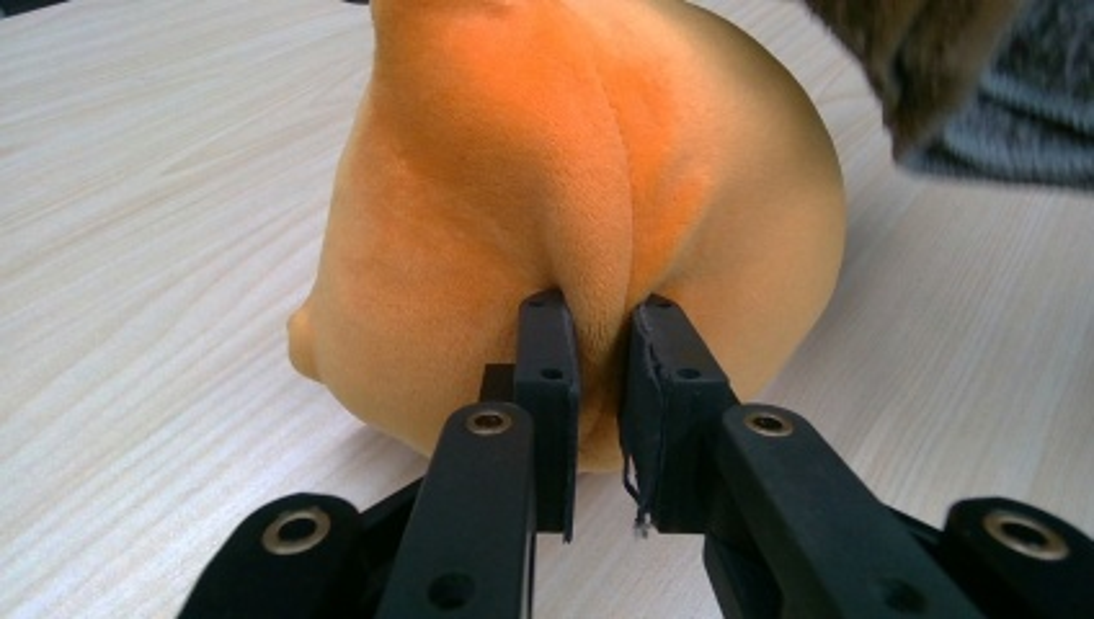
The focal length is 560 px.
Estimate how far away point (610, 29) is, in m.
0.09
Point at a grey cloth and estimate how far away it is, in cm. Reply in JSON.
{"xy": [1015, 135], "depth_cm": 12.7}
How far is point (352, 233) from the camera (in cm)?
10.3
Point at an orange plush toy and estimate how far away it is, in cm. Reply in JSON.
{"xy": [589, 156], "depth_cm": 8.9}
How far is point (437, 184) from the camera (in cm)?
9.5
